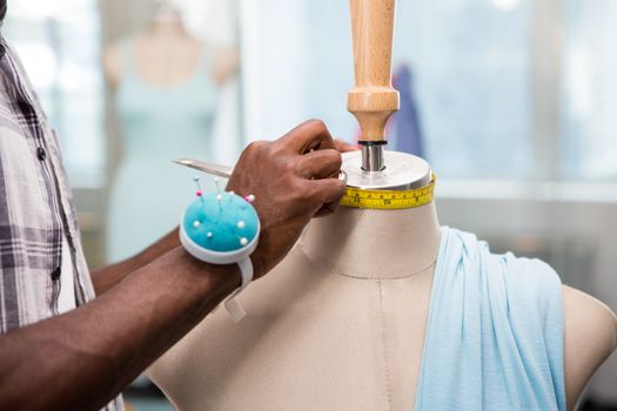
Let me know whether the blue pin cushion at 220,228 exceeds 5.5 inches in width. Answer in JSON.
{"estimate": false}
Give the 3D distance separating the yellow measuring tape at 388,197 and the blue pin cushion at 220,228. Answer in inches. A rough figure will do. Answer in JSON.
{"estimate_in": 7}
